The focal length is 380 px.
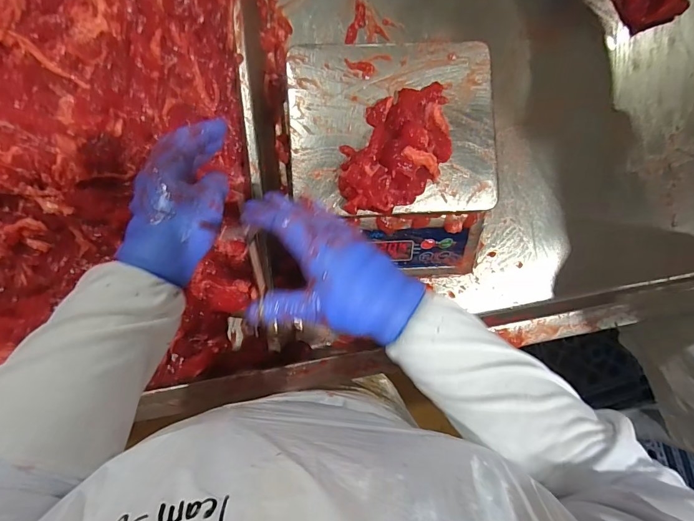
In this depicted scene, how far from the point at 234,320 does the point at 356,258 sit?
25.4 cm

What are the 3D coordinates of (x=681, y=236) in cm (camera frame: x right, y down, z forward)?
(48.3, -3.4, 55.0)

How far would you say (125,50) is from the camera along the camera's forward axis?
1.544 feet

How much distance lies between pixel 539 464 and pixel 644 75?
0.599m

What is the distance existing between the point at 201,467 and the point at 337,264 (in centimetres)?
18.2

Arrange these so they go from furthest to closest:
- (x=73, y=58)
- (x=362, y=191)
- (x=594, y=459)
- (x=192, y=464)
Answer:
(x=73, y=58)
(x=362, y=191)
(x=594, y=459)
(x=192, y=464)

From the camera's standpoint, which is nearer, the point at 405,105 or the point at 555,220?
the point at 405,105

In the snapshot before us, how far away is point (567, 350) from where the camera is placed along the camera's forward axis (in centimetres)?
109.3

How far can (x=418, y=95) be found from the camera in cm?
39.9

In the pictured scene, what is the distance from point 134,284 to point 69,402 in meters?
0.091

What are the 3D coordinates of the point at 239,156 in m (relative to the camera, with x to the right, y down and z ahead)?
(-0.140, -0.134, 0.496)

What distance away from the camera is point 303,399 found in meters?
0.358

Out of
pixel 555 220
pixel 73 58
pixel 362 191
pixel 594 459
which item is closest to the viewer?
pixel 594 459

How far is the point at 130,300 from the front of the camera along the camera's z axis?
0.300m

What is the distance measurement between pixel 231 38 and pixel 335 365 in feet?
1.429

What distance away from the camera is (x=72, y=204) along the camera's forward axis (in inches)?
18.52

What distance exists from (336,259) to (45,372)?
0.227 metres

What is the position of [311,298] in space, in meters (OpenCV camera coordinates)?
(-0.031, 0.033, 0.332)

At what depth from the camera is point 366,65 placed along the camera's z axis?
41.5cm

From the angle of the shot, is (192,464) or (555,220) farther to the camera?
(555,220)

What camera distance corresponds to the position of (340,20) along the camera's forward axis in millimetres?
550

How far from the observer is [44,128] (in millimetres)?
451

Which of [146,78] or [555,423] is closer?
[555,423]
